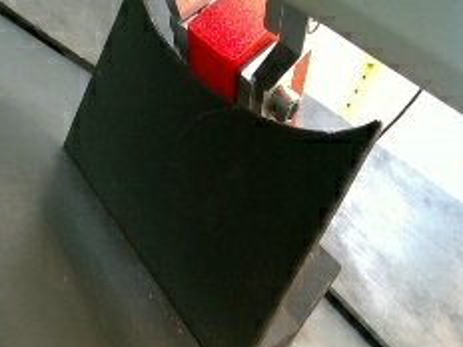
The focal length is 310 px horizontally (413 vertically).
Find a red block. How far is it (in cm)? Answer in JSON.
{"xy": [232, 30], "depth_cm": 11.7}
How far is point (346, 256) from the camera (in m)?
0.311
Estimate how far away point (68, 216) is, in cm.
11.2
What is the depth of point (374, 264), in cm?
30.7
